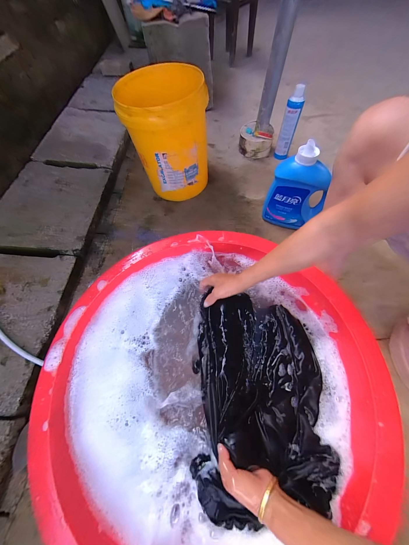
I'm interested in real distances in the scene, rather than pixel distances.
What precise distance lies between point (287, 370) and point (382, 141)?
473 mm

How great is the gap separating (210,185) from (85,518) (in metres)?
1.062

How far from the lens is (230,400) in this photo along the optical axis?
0.426 meters

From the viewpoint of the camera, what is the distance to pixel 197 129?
696 mm

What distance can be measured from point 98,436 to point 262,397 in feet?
1.159

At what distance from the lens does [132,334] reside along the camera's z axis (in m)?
0.513

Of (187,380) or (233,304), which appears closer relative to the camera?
(187,380)

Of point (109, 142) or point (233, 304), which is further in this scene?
point (109, 142)

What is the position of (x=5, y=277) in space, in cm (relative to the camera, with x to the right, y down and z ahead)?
(-68.7, 1.7, 69.2)

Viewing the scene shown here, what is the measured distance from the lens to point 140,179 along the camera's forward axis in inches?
40.65

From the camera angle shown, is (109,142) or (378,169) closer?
(378,169)

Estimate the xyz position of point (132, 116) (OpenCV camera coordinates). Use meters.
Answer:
(-0.222, -0.482, 0.619)

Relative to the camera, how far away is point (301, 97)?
798 mm

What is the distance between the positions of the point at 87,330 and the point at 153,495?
0.360m

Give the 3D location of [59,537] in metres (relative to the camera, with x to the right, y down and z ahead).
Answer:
(-0.227, 0.417, 0.314)

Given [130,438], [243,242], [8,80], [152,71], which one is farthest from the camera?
[8,80]

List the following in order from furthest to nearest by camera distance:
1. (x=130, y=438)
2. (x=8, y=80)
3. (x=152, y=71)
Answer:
(x=8, y=80)
(x=152, y=71)
(x=130, y=438)

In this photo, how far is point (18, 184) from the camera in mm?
900

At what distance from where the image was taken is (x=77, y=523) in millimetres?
330

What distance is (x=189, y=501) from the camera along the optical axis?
0.361 m

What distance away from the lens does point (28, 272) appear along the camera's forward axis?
71.5cm

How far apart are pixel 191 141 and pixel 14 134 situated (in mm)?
961

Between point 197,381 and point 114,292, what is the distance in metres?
0.322
